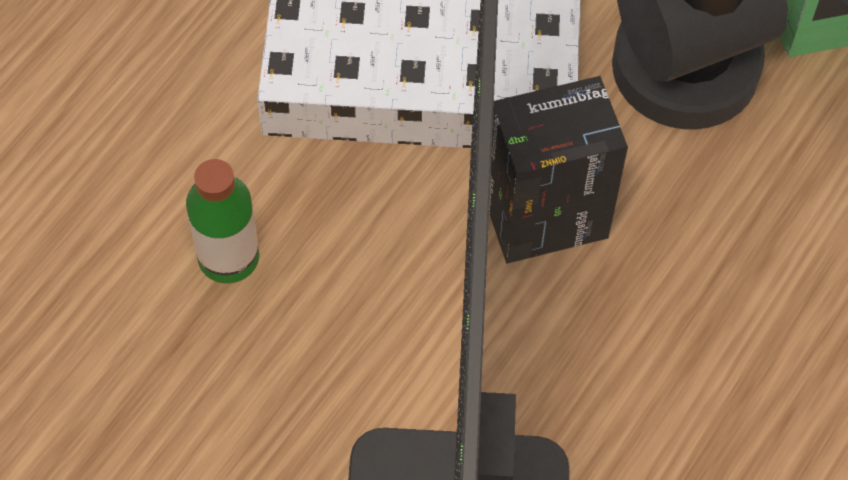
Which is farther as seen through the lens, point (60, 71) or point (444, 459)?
point (60, 71)

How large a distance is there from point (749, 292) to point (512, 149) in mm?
254

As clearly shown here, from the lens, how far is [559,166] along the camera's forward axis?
138.6 cm

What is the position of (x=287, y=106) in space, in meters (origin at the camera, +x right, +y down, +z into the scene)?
(-0.113, -0.111, 1.519)

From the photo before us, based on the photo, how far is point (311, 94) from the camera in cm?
151.6

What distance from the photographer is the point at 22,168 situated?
154.6cm

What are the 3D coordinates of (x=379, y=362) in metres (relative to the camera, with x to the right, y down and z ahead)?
(-0.036, 0.098, 1.466)

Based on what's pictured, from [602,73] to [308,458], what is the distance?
0.434 meters

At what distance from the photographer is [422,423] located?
144.2cm

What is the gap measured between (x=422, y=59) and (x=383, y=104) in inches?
2.16

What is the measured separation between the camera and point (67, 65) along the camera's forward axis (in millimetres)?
1595

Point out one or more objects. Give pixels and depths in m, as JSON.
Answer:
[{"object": "box", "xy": [555, 168], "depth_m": 1.387}]

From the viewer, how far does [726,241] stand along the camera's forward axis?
59.86 inches

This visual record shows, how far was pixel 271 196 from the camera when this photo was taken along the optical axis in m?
1.536

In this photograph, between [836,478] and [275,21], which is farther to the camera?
[275,21]

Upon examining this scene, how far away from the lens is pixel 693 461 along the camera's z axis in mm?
1429

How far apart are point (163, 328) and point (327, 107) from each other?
0.226 m
